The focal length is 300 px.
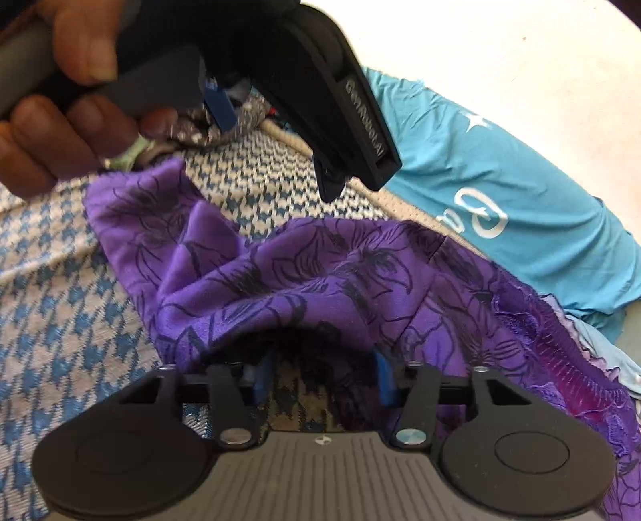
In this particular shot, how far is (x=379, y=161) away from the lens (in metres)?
0.116

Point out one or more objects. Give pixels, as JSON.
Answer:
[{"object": "purple garment", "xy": [321, 273]}]

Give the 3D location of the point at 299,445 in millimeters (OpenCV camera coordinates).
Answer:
(-4, 34, 54)

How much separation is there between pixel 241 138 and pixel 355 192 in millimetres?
189

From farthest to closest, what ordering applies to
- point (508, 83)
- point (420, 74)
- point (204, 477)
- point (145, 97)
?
point (420, 74) > point (508, 83) > point (145, 97) > point (204, 477)

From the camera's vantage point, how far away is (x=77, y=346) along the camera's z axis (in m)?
0.120

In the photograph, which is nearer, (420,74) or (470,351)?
(470,351)

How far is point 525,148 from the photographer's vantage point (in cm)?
29.4

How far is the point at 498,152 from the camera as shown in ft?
1.005

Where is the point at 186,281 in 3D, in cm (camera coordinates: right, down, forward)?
(-8.3, 0.2, 17.0)

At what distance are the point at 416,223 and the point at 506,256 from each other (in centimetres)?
15.0

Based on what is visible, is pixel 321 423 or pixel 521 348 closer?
pixel 321 423

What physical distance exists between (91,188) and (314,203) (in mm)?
226

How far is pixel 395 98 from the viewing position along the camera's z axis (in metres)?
0.370

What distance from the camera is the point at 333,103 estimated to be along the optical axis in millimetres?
93

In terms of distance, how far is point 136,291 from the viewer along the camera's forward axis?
15.5cm

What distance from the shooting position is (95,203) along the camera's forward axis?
6.96 inches

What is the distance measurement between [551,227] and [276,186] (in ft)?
1.080
